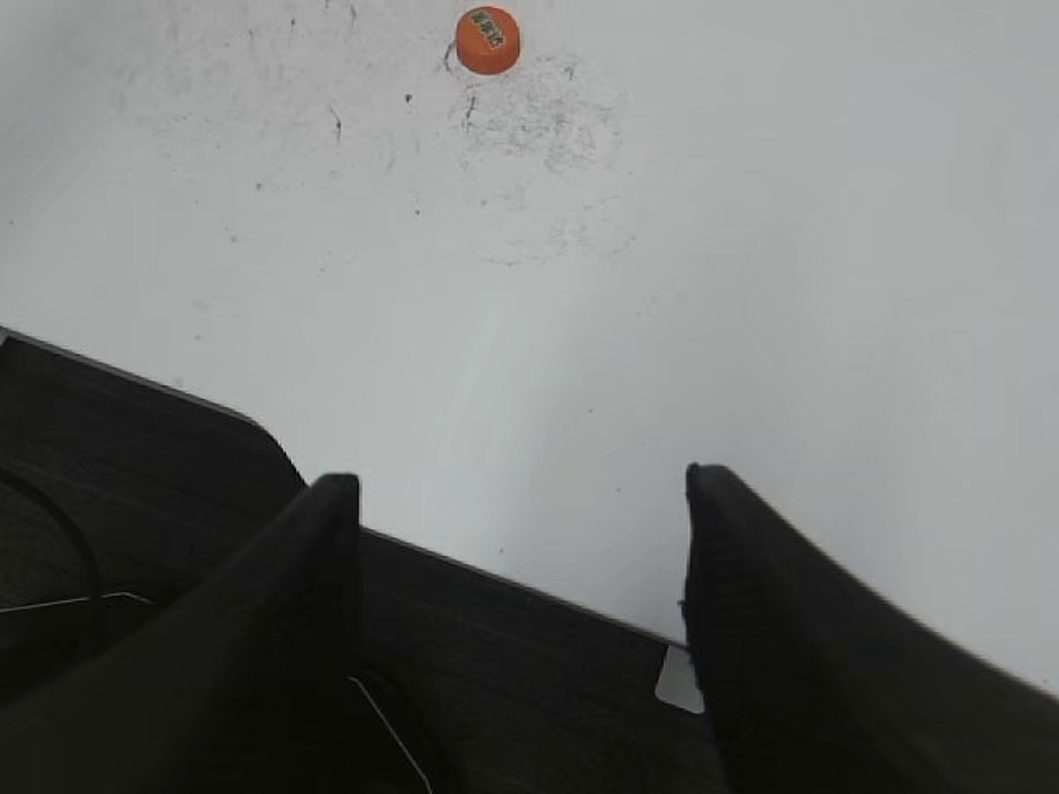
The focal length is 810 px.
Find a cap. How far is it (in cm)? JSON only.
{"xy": [488, 37], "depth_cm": 36.7}
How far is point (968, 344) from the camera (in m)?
0.33
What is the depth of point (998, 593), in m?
0.30
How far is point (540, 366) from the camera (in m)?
0.33
